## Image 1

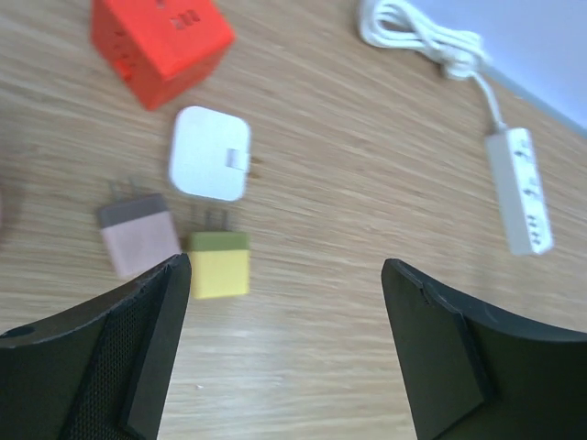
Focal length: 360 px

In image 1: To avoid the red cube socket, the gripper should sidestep right.
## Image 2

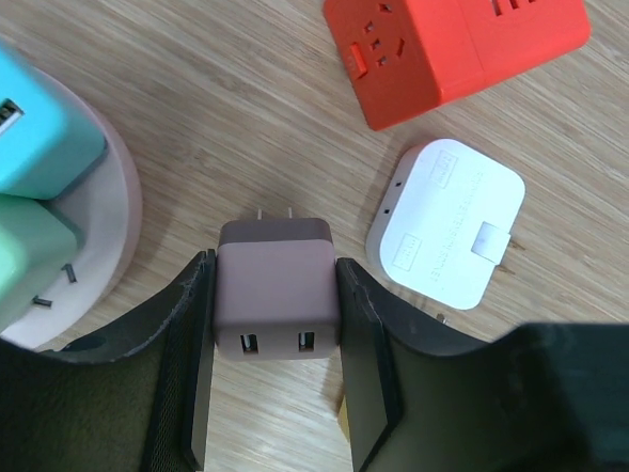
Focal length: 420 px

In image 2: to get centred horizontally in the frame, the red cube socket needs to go left.
